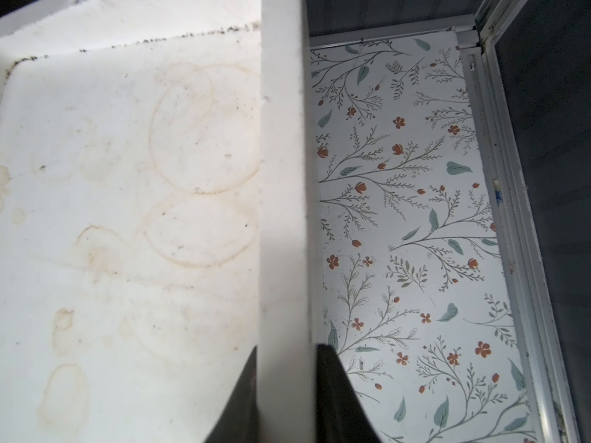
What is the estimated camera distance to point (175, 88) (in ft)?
0.421

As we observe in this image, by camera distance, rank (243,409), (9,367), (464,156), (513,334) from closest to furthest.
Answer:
(243,409)
(9,367)
(513,334)
(464,156)

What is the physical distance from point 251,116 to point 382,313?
285 mm

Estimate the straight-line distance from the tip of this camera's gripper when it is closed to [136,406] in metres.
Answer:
0.073

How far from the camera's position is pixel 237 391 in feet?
0.234

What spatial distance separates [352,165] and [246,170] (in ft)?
0.881

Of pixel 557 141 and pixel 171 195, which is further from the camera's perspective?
pixel 557 141

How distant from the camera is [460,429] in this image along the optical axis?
0.934 feet

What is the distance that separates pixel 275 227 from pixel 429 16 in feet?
1.682

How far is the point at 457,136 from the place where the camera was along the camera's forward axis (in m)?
0.344

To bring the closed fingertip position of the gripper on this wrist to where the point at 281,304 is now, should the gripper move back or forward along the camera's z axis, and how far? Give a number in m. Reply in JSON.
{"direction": "back", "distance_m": 0.024}

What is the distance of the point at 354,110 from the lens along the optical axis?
0.372 meters

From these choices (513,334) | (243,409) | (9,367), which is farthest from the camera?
(513,334)

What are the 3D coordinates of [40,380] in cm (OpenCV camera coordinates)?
(-11.7, 6.8, 11.5)

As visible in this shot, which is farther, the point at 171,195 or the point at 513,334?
the point at 513,334

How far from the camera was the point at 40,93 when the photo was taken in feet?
0.471

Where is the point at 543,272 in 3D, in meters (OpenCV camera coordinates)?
(0.342, 0.065, 0.338)

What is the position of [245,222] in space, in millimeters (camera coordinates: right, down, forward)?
(-22, 0, 111)

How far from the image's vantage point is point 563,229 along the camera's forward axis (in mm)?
310

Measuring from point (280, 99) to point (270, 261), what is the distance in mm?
50

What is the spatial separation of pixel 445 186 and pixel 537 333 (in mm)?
214

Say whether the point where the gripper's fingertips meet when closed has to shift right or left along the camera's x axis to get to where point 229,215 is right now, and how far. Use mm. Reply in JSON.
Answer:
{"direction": "left", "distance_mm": 32}

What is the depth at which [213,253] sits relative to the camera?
112 mm

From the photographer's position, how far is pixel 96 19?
13.0 centimetres

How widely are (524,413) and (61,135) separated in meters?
0.480

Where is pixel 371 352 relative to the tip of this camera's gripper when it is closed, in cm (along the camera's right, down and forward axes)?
(9.3, 10.3, 21.5)

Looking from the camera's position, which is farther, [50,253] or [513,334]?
[513,334]
